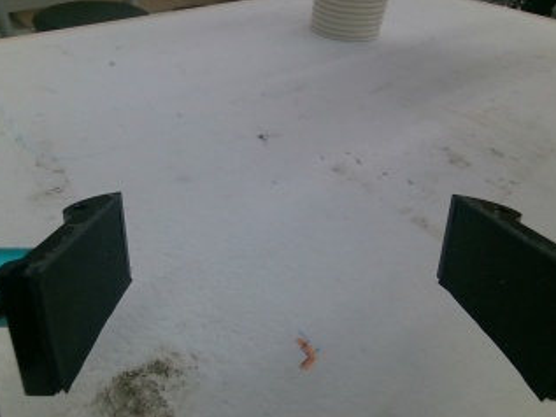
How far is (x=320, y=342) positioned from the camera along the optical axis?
0.14 m

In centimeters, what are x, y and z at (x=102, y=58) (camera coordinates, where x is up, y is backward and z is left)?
(12.4, -30.4, 14.6)

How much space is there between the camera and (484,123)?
11.01 inches

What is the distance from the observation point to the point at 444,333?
0.14 metres

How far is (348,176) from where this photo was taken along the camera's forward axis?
0.702 ft

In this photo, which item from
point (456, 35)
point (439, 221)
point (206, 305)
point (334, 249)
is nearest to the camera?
point (206, 305)

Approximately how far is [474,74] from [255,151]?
24.3 centimetres

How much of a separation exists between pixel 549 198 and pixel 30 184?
0.899ft

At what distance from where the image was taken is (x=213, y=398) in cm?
11.7

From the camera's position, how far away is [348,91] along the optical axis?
0.30 meters

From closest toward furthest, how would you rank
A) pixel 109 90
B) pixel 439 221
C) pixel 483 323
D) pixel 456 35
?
1. pixel 483 323
2. pixel 439 221
3. pixel 109 90
4. pixel 456 35

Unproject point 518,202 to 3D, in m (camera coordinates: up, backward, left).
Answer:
(0.003, -0.212, -0.128)

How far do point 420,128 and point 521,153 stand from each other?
0.206 feet

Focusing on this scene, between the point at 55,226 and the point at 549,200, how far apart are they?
253 mm

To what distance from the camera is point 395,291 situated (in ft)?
0.52

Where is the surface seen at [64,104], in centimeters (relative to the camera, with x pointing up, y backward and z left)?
(6.9, -24.2, 14.2)

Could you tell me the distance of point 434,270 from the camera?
0.552ft

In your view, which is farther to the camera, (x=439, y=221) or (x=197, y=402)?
(x=439, y=221)

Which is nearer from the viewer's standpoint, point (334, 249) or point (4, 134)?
point (334, 249)

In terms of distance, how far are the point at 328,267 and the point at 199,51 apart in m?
0.25

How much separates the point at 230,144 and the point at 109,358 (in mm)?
139

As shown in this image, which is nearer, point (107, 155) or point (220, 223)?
point (220, 223)

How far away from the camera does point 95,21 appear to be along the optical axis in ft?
3.31
